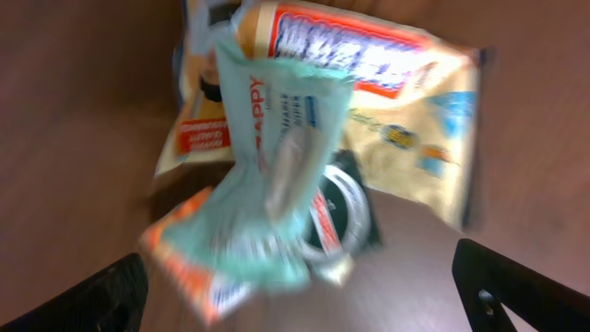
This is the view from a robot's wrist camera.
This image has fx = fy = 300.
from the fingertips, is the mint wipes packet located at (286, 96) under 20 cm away yes
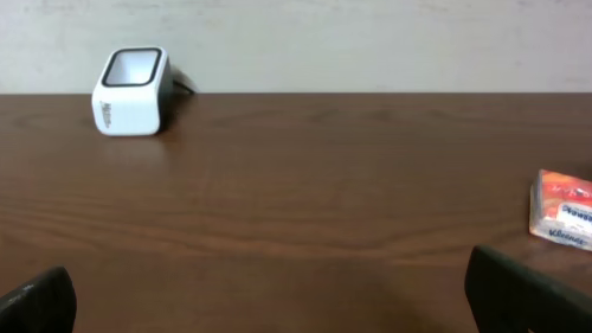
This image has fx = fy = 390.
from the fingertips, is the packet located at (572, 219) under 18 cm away no
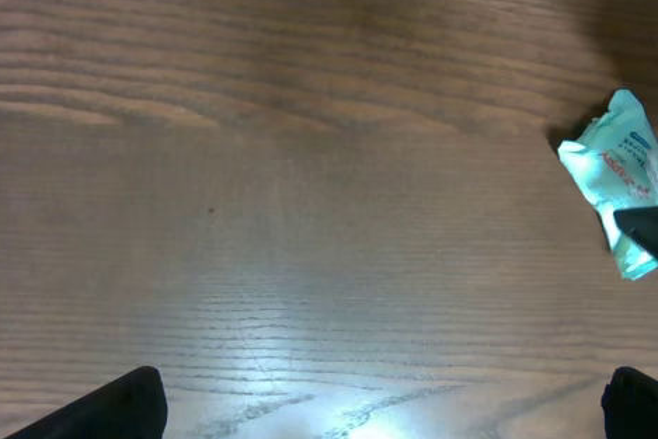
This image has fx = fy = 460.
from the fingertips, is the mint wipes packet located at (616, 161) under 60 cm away yes
